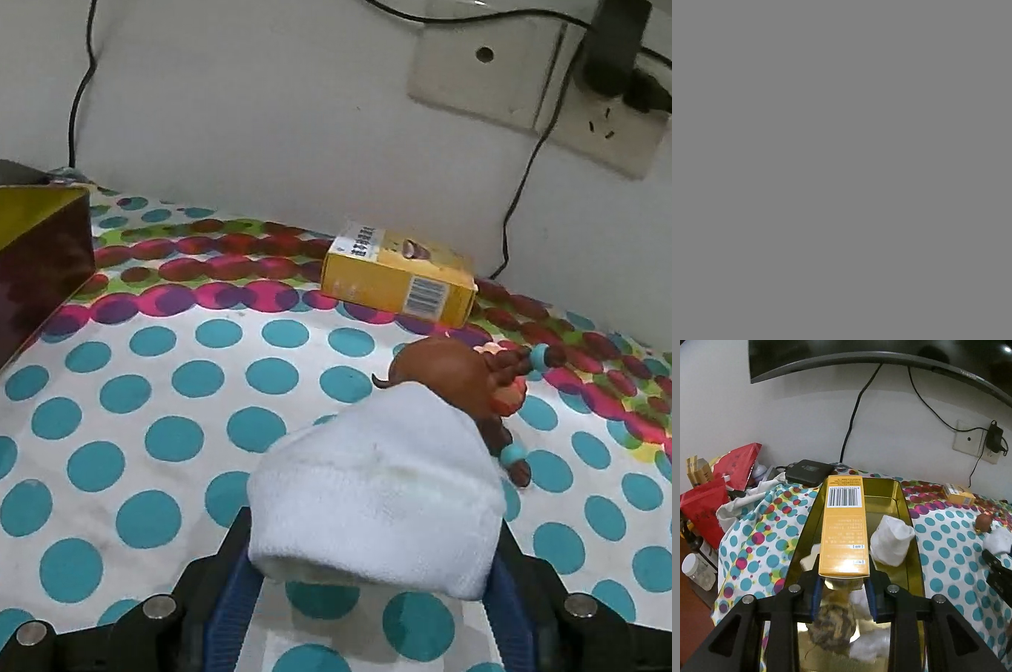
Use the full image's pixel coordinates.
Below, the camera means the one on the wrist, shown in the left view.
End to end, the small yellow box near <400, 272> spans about 9 centimetres.
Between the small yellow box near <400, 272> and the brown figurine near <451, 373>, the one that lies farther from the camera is the small yellow box.
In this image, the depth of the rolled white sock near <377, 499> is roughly 9 centimetres.
